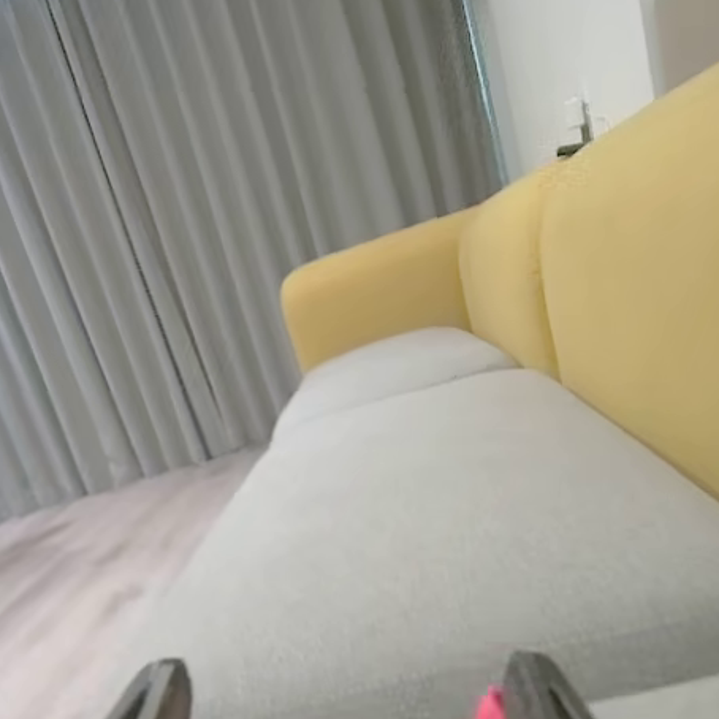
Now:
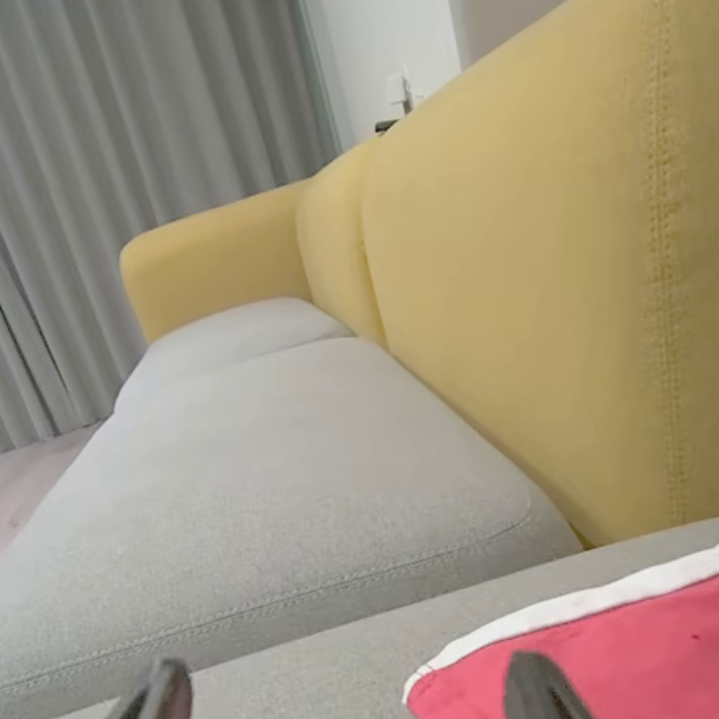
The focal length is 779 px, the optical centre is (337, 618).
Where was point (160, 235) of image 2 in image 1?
[322, 265]
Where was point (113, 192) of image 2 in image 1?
[276, 225]
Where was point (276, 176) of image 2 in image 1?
[437, 206]
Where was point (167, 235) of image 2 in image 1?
[328, 265]
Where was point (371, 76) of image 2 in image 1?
[545, 102]
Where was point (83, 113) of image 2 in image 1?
[252, 148]
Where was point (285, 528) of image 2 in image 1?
[480, 583]
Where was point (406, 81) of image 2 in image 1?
[585, 104]
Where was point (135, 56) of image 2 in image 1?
[305, 92]
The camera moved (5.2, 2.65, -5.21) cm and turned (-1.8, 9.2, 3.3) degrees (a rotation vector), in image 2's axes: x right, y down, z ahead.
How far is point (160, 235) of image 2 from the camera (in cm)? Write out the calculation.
Same point in image 1: (322, 265)
Lens distortion: small
Corrected for the turn = (322, 265) rotated by (1.8, -9.2, -3.3) degrees = (172, 233)
Disparity in x = 172 − 160 = 12 px
Pixels from centre = 172 − 337 = -165 px
Depth = (focal length × move right − pixels from centre × move ahead) / disparity = (779 × 5.2 − (-165) × (-5.21)) / 12 = (4050.8 − 859.65) / 12 = 3191.15 / 12 = 265.9 cm
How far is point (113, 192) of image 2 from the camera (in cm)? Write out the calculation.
Same point in image 1: (276, 225)
Lens distortion: small
Corrected for the turn = (276, 225) rotated by (1.8, -9.2, -3.3) degrees = (121, 190)
Disparity in x = 121 − 113 = 8 px, too small to triangulate
Depth by eye ≈ 320.8 cm
